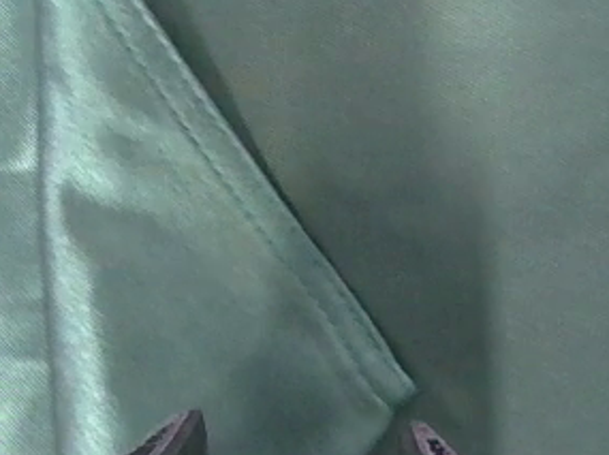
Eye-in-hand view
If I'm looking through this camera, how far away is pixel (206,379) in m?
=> ~0.170 m
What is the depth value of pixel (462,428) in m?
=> ~0.155 m
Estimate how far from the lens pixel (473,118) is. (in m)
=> ~0.150 m
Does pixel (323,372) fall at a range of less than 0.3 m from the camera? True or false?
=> True
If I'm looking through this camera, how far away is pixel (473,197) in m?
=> ~0.150 m
